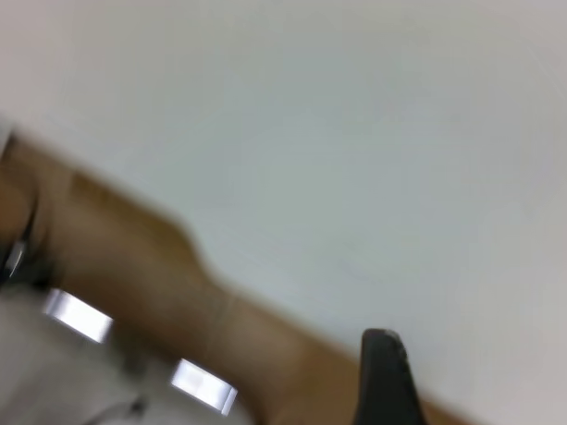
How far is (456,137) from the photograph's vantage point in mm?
461

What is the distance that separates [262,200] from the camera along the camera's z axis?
18.26 inches

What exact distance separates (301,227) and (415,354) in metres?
0.136

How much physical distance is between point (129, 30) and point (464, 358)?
15.09 inches

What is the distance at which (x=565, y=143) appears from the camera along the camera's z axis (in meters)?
0.457

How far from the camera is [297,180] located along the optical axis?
0.464m

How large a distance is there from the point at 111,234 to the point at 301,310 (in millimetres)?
169

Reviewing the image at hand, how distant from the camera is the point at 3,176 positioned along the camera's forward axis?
472 millimetres

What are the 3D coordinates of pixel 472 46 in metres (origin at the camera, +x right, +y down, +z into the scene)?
(0.153, -0.135, 0.461)

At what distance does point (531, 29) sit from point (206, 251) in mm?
318

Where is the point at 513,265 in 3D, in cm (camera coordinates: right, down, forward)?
(18.3, 4.2, 45.4)

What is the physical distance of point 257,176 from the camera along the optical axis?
465mm

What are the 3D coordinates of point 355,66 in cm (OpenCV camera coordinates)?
(5.9, -12.0, 46.6)

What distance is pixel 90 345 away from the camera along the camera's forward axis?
0.459 metres

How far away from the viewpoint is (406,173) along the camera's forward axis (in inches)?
18.16

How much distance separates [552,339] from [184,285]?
296 mm

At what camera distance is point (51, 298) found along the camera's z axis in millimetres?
464

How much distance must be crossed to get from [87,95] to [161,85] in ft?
0.206
